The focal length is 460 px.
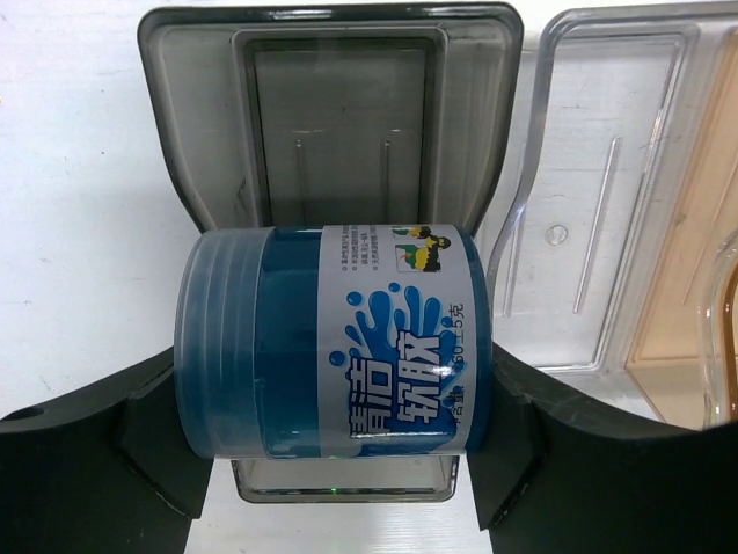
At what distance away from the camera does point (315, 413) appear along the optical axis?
101mm

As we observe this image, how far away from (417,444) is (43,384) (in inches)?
8.27

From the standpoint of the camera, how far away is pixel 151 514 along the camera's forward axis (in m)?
0.090

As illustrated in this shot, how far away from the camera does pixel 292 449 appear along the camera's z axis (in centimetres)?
10.6

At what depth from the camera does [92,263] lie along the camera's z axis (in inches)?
7.47

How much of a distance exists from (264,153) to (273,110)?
1.6 cm

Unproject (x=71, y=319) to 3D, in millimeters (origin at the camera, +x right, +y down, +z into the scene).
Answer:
(-136, 19, 203)

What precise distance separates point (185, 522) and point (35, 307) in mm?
148

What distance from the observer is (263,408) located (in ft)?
0.332

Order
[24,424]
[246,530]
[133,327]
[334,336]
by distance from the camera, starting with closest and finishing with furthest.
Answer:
[24,424], [334,336], [133,327], [246,530]

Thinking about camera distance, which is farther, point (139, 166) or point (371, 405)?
point (139, 166)

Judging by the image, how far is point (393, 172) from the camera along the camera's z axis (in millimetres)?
173

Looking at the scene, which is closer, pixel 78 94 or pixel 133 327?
pixel 78 94

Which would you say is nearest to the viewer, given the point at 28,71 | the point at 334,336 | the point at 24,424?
the point at 24,424

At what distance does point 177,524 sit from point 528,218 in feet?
0.519

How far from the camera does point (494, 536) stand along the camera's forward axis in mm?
102

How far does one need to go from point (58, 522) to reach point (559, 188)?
180 millimetres

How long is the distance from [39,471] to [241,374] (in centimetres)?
4.4

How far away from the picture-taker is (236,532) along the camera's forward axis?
285 millimetres

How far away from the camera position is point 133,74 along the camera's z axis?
155mm

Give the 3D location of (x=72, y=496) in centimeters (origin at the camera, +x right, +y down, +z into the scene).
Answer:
(-4.4, 3.3, 6.6)

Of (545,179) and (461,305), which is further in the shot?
(545,179)

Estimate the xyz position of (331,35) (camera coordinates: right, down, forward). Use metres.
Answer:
(-0.012, -0.079, 0.149)
